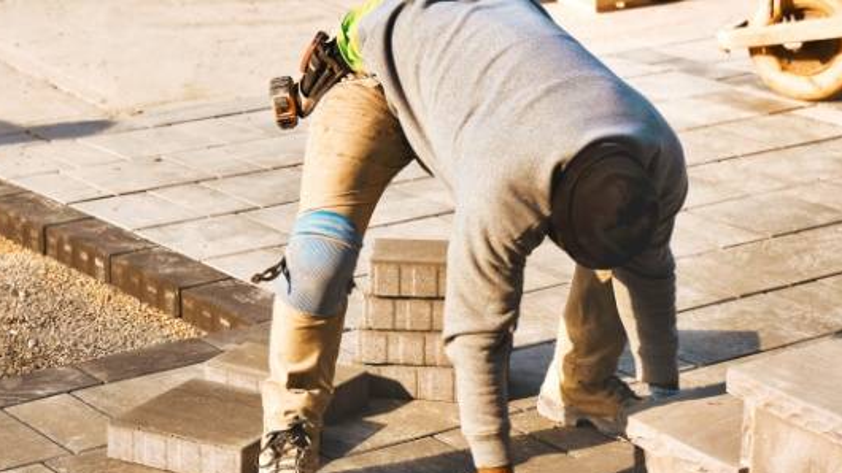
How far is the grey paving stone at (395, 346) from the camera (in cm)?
592.6
